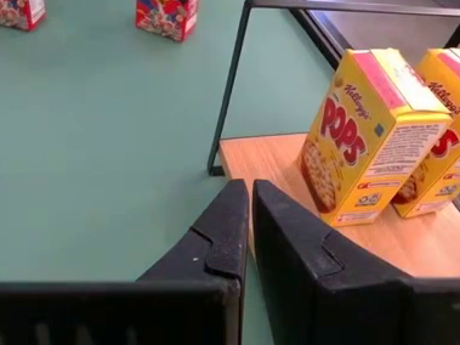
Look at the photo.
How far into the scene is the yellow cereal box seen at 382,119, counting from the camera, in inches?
I'd estimate 9.4 in.
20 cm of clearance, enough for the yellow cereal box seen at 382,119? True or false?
True
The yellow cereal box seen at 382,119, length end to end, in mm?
Best guess, 124 mm.
